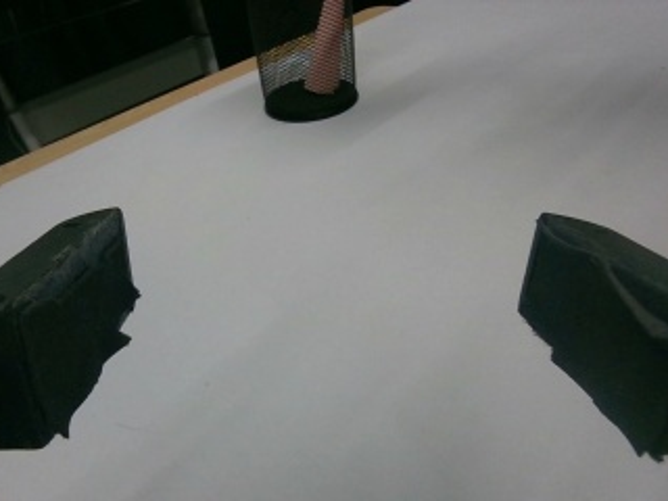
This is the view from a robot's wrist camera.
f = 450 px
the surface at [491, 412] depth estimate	0.17 m
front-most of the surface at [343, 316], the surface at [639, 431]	the surface at [639, 431]
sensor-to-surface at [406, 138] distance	0.33 m
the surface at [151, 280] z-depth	0.24 m
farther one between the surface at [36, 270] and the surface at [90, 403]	the surface at [90, 403]
